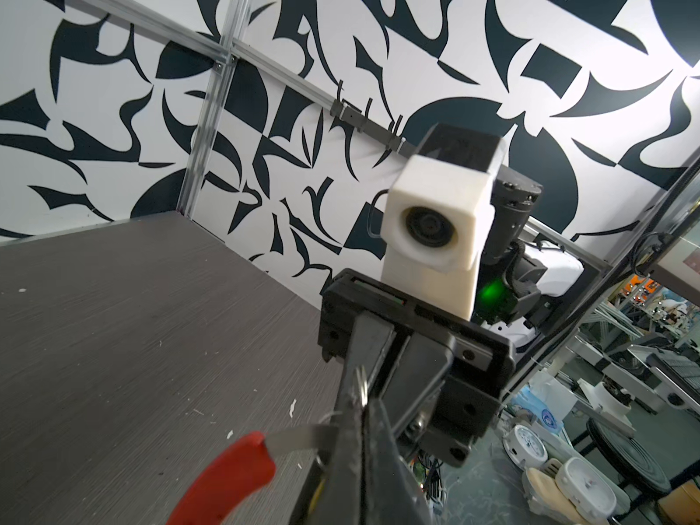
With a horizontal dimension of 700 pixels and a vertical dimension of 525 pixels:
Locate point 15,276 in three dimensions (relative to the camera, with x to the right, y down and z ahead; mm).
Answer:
(-534, 19, 495)

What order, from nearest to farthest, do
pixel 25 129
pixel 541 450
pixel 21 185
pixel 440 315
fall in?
pixel 440 315
pixel 25 129
pixel 21 185
pixel 541 450

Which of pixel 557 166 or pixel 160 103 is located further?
pixel 160 103

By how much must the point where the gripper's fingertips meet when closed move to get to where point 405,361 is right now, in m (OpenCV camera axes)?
(0.021, -0.007, 0.033)

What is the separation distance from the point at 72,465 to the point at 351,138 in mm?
695

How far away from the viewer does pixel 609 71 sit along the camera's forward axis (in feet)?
1.768

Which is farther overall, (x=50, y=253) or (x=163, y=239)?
(x=163, y=239)

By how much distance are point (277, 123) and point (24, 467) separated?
27.84 inches

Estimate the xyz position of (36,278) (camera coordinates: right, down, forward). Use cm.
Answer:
(-51.7, 2.3, 50.9)

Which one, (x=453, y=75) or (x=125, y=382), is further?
(x=453, y=75)

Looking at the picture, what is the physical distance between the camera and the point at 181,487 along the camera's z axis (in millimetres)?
384

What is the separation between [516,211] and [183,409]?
19.73 inches

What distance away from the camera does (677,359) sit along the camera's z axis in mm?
562

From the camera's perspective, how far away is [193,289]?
0.650 metres

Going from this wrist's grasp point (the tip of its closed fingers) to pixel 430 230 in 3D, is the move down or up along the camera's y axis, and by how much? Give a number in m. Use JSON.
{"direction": "up", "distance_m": 0.058}

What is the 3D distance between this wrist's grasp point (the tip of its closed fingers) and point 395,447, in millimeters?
27

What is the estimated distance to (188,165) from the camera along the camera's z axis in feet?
2.759

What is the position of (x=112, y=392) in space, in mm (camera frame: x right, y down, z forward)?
(-329, 167, 429)

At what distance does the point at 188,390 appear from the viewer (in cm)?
47.8

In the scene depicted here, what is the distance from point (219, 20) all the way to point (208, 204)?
0.439 meters

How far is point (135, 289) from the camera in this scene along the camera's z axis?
1.910 ft

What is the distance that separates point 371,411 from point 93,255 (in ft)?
2.382

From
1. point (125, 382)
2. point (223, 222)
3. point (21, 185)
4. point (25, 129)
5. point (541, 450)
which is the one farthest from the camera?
point (223, 222)

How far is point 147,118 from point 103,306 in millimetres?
402

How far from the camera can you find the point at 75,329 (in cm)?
47.3

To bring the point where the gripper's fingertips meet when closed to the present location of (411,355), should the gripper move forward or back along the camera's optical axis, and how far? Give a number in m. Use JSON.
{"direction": "forward", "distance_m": 0.034}

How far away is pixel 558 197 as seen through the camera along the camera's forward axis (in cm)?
62.4
